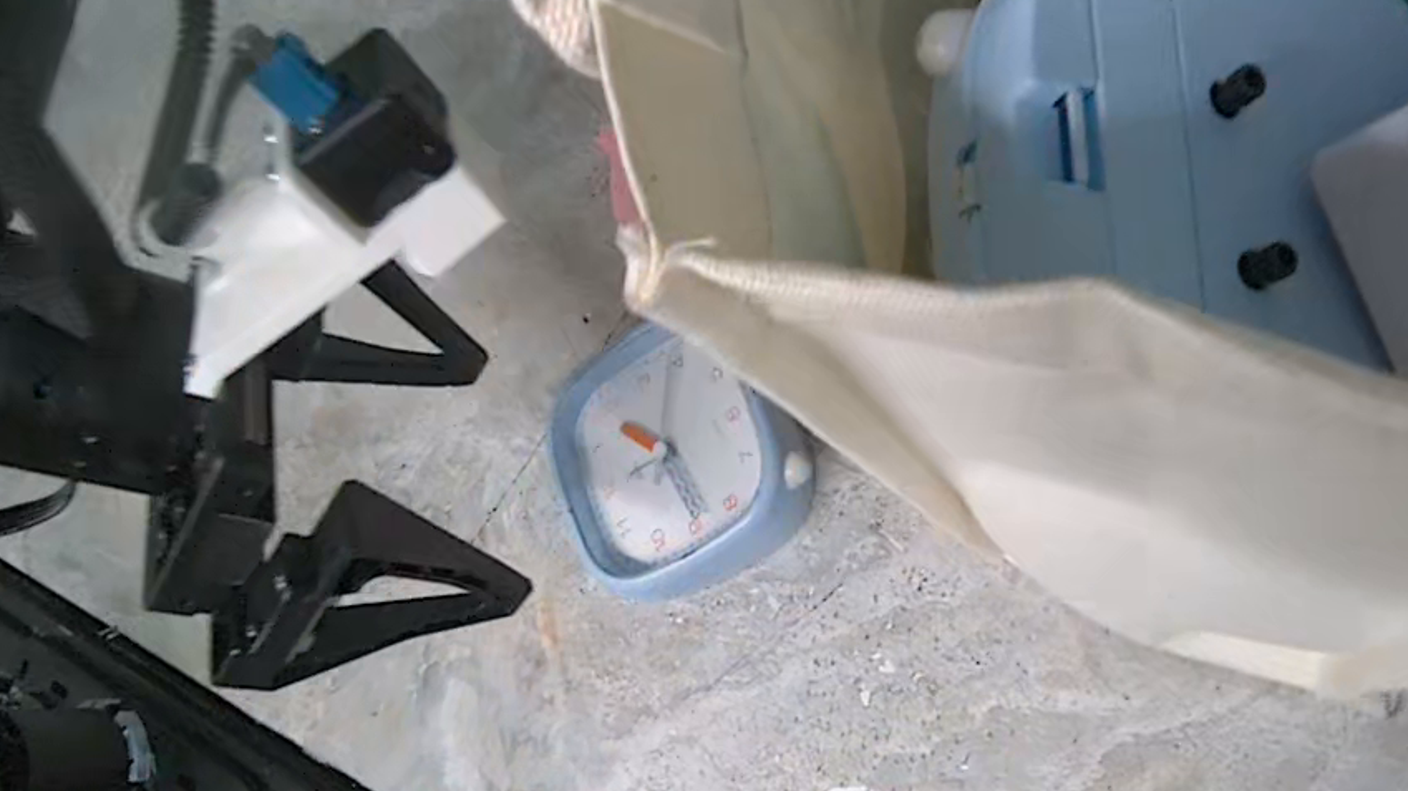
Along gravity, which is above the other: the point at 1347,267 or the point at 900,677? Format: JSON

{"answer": "point at 1347,267"}

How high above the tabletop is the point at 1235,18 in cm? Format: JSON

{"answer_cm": 19.0}

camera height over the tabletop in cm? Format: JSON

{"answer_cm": 39.0}

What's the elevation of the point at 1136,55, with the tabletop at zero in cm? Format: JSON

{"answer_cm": 20.2}

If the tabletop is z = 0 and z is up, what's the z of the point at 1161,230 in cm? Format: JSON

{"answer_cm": 20.0}

